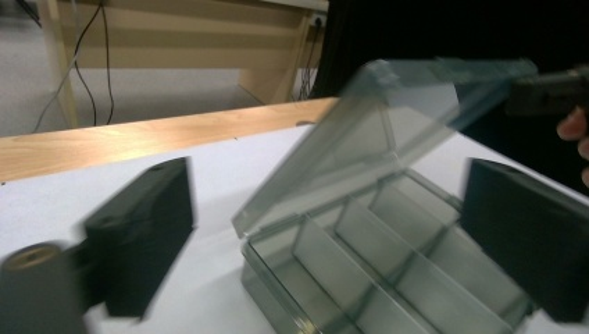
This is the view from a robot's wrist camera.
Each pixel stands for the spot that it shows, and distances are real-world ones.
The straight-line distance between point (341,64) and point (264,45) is 18.9 inches.
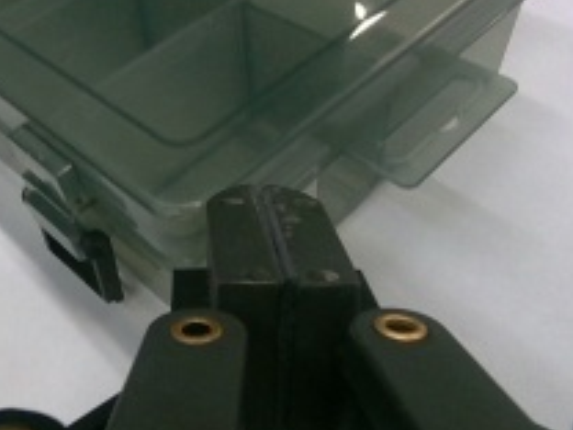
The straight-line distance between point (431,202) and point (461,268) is 0.9 inches.
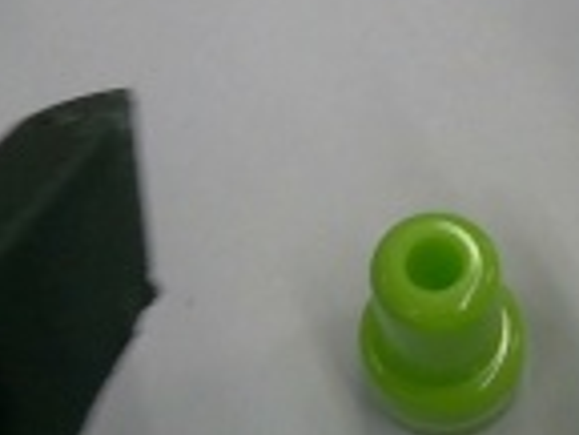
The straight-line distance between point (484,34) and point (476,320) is 3.4 inches.
